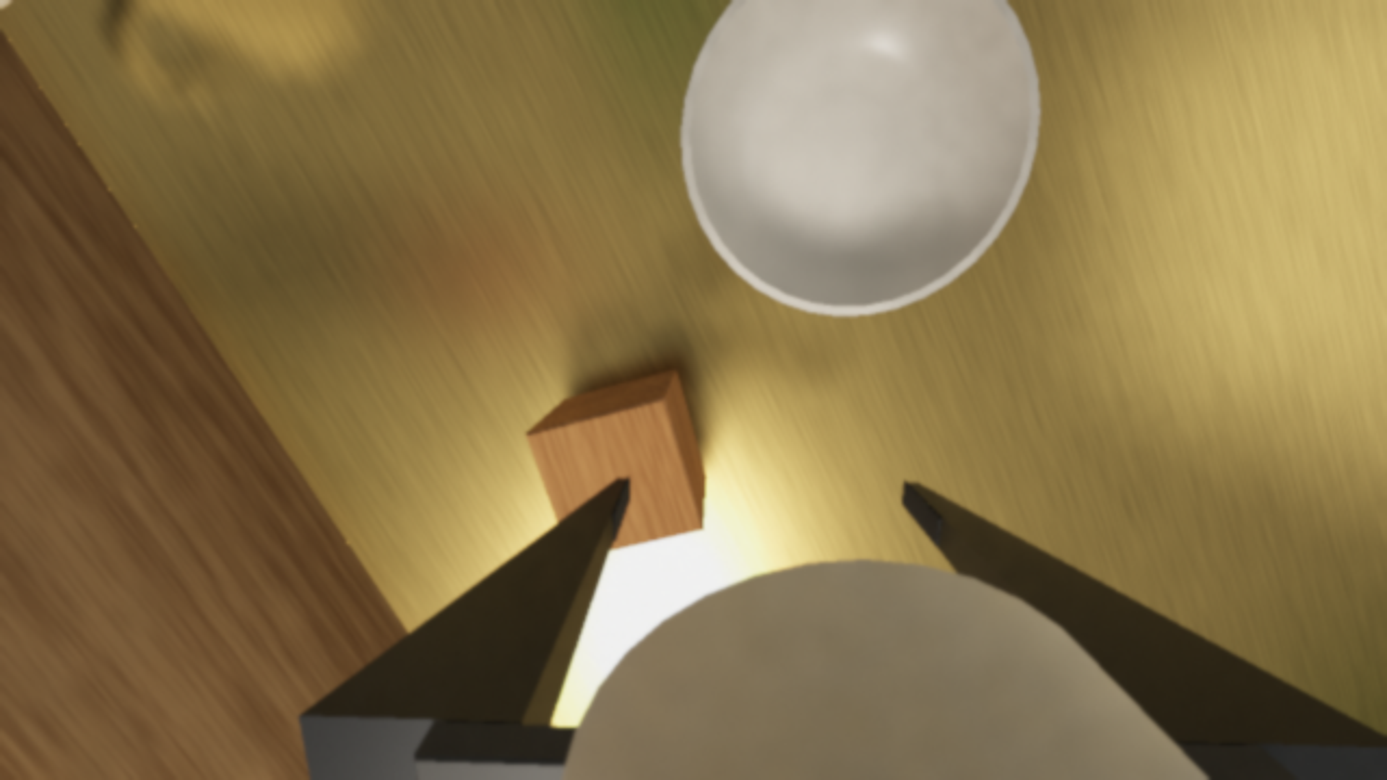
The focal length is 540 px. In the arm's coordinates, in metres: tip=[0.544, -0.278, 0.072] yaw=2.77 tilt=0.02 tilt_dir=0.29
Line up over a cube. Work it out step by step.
Cube: pixel (625, 451)
Where the gripper would land: (750, 417)
Error right in the image ≈ -0.047 m
Error up in the image ≈ 0.002 m
Image right, in the arm's axes = (cos(yaw), sin(yaw)) = (cos(2.77), sin(2.77)) = (-0.932, 0.363)
Image up, in the arm's axes = (-sin(yaw), cos(yaw)) = (-0.363, -0.932)
Move = error right * image right + error up * image up = -0.047 * (-0.932, 0.363) + 0.002 * (-0.363, -0.932) = (0.043, -0.019) m
New position = tip + move = (0.544, -0.278) + (0.043, -0.019) = (0.587, -0.297) m
Distance to move = sqrt(0.043^2 + (-0.019)^2) = 0.047 m
Lined up before the move (within 0.02 m)? 0.047 >= 0.02, so no
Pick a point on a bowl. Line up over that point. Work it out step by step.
Bowl: pixel (859, 144)
Where the gripper would land: (750, 417)
Error right in the image ≈ 0.039 m
Error up in the image ≈ 0.112 m
Image right, in the arm's axes = (cos(yaw), sin(yaw)) = (cos(2.77), sin(2.77)) = (-0.932, 0.363)
Image up, in the arm's axes = (-sin(yaw), cos(yaw)) = (-0.363, -0.932)
Move = error right * image right + error up * image up = 0.039 * (-0.932, 0.363) + 0.112 * (-0.363, -0.932) = (-0.077, -0.090) m
New position = tip + move = (0.544, -0.278) + (-0.077, -0.090) = (0.467, -0.368) m
Distance to move = sqrt((-0.077)^2 + (-0.090)^2) = 0.118 m
Lined up before the move (within 0.02 m)? 0.118 >= 0.02, so no
